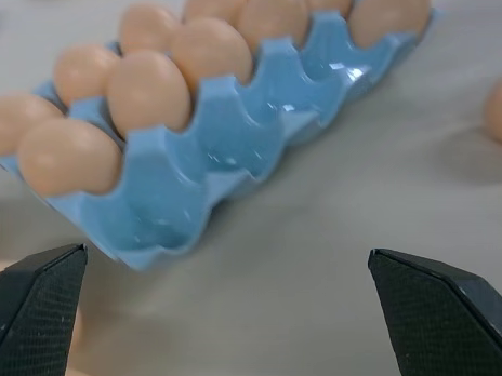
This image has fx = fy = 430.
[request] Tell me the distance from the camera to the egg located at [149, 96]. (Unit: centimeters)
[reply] About 17.4 cm.
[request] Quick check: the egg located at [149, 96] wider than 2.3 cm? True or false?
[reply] True.
